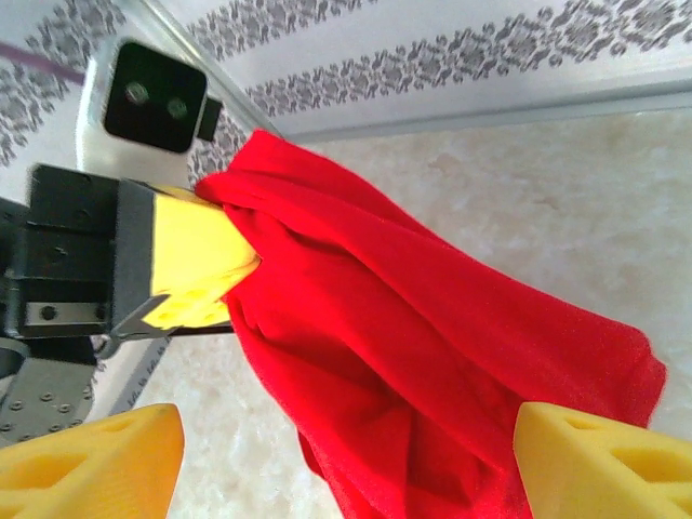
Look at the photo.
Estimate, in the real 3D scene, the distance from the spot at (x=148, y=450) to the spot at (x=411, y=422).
3.5in
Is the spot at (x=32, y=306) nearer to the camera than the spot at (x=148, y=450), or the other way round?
The spot at (x=148, y=450)
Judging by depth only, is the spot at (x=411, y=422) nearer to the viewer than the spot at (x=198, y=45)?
Yes
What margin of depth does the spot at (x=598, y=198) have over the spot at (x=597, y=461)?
13.4in
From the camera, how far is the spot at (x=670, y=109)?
16.2in
